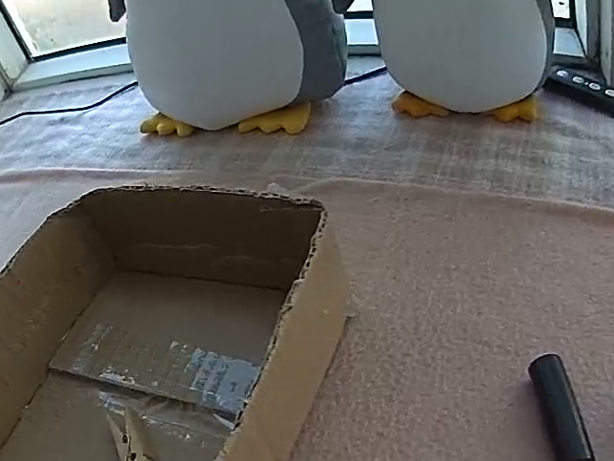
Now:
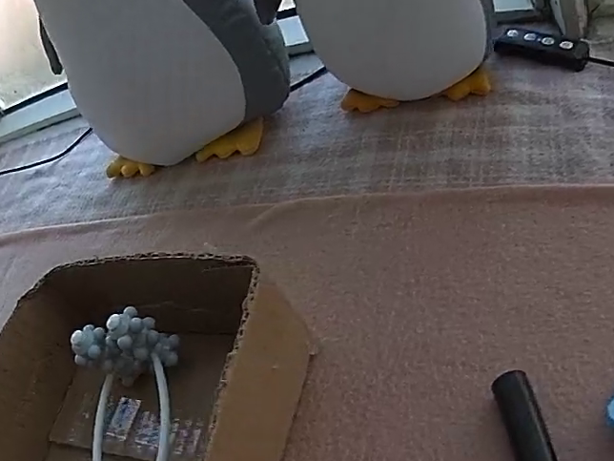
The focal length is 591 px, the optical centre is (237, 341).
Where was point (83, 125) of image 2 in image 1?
[118, 82]
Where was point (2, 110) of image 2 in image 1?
[33, 56]
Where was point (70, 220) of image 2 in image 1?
[94, 165]
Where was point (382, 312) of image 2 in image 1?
[422, 290]
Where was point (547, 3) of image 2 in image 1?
[598, 54]
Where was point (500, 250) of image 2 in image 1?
[538, 253]
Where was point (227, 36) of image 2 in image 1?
[299, 15]
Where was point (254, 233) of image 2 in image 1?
hidden
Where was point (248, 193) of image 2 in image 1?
[290, 166]
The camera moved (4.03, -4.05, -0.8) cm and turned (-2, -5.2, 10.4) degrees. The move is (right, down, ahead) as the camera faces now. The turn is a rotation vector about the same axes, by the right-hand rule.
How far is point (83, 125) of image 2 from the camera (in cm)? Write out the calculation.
In image 1: (118, 82)
Lens distortion: too large to triangulate
Estimated depth ~ 59.8 cm
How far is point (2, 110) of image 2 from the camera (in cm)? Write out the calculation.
In image 1: (33, 56)
Lens distortion: too large to triangulate
Estimated depth ~ 69.7 cm
